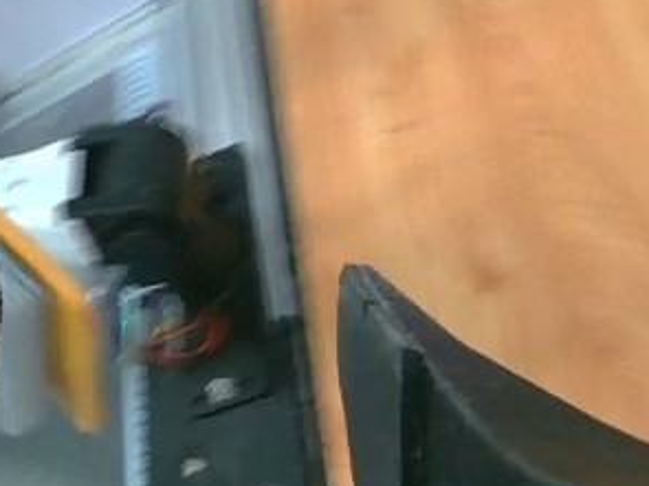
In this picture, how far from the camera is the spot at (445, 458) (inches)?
About 3.5 inches
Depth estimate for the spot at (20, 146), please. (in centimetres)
About 84.5 centimetres
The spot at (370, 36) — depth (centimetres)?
About 69.1 centimetres
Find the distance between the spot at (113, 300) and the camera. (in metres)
About 0.695 metres
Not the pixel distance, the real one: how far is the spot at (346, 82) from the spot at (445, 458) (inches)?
About 23.9 inches
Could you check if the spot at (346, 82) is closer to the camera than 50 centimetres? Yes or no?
No
